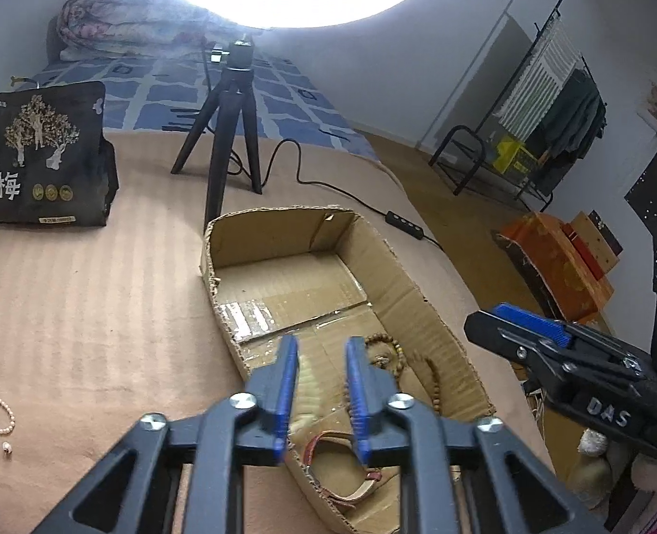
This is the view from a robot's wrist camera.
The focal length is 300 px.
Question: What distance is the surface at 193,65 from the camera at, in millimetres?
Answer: Roughly 693 millimetres.

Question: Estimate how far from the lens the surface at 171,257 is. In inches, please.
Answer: Roughly 10.2 inches.

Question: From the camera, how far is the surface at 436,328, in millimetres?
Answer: Roughly 262 millimetres.

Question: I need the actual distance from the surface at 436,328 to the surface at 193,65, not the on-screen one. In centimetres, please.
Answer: Roughly 95.9 centimetres.

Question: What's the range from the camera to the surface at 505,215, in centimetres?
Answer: Roughly 196.8 centimetres.

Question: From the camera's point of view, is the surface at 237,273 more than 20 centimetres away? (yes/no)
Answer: Yes.

